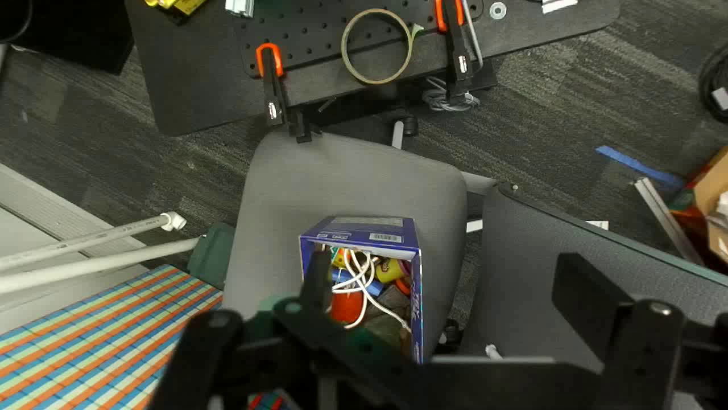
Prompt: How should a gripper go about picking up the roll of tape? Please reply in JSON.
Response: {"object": "roll of tape", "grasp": "pinch the ring across its wall, one finger inside the hole and one outside", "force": "gentle, so the ring isn't squashed", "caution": "keep the loose end from sticking to the gripper or nearby things"}

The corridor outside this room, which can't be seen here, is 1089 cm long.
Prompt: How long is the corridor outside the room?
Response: 1089 cm

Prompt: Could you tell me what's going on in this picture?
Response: Seen from above, an open blue box full of colourful odds and ends and a white cord sits on a grey chair, beside a dark table holding a roll of tape and orange-and-black clamps.

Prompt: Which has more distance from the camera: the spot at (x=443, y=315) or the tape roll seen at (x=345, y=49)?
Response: The spot at (x=443, y=315)

